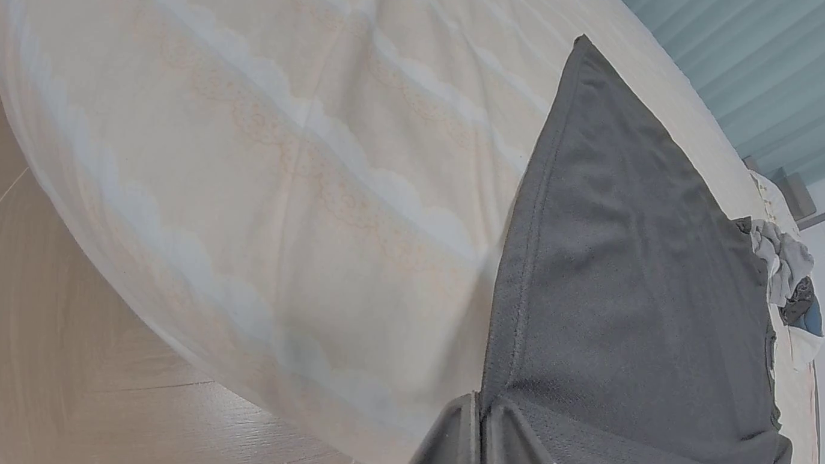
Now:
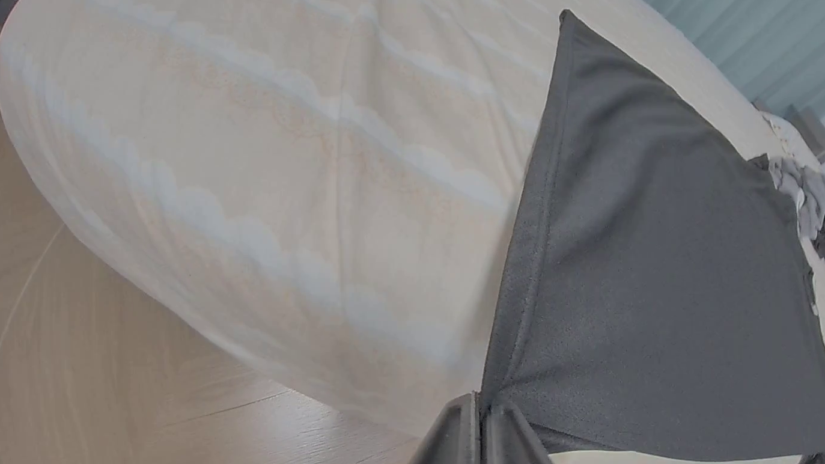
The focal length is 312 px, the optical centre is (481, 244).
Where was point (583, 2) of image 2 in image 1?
[597, 33]
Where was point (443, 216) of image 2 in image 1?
[399, 259]
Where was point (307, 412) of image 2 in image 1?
[245, 403]
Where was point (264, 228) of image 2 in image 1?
[199, 245]
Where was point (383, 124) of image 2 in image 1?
[353, 140]
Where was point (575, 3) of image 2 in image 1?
[590, 32]
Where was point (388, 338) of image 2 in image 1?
[319, 386]
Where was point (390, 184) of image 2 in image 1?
[347, 215]
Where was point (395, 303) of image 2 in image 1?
[330, 351]
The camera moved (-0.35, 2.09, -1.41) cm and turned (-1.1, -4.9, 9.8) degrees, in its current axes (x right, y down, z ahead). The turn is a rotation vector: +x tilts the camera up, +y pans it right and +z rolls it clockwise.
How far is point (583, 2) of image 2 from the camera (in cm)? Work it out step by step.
Same point in image 1: (597, 33)
Lens distortion: too large to triangulate
Depth by eye ≈ 41.2 cm
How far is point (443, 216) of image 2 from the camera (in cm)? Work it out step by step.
Same point in image 1: (399, 259)
Lens distortion: small
Corrected for the turn = (399, 259) rotated by (1.1, 4.9, -9.8) degrees = (430, 264)
Disparity in y = 264 - 216 = 48 px
Pixels from centre = 264 - 244 = 20 px
Depth = (focal length · move down - pixels from centre · move ahead) / disparity = (312 · 2.09 - 20 · (-1.41)) / 48 = (652.08 - (-28.2)) / 48 = 680.28 / 48 = 14.2 cm
